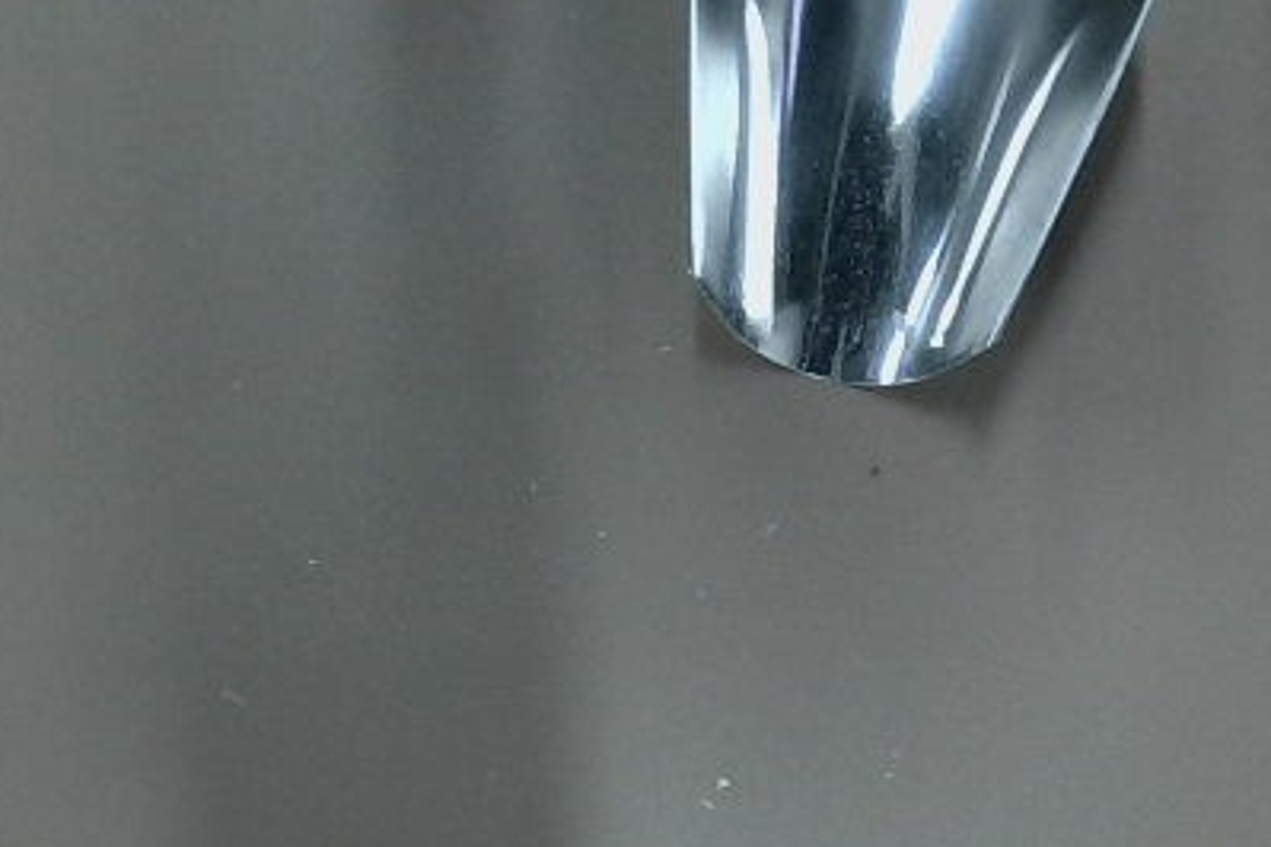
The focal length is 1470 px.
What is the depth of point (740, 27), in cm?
31.2
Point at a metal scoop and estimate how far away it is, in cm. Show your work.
Location: (912, 33)
Edge pixels: (692, 125), (1097, 125)
Size in the image = 1097 - 692 = 405 px
Actual size ≈ 8.6 cm
Distance from the camera = focal length × actual size / size in the image = 1470 × 8.6 / 405 = 31.2 cm
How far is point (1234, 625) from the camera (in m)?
0.341
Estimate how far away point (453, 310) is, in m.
0.338
